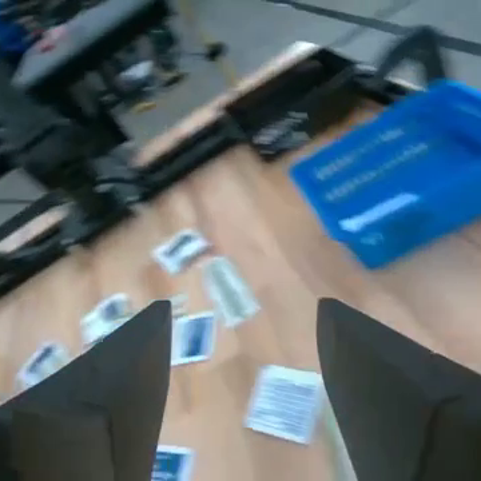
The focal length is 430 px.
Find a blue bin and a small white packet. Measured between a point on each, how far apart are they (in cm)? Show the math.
Blue bin: at (425, 169), depth ≈ 37.2 cm
Small white packet: at (187, 245), depth ≈ 47.8 cm
Difference across the image ≈ 22.0 cm
Depth difference = 47.8 - 37.2 = 10.6 cm
Straight-line distance = √(difference across the image² + depth difference²) = √(22.0² + 10.6²) = 24.4 cm
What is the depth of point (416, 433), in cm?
6.5
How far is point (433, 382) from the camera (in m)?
0.065
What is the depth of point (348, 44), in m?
2.547
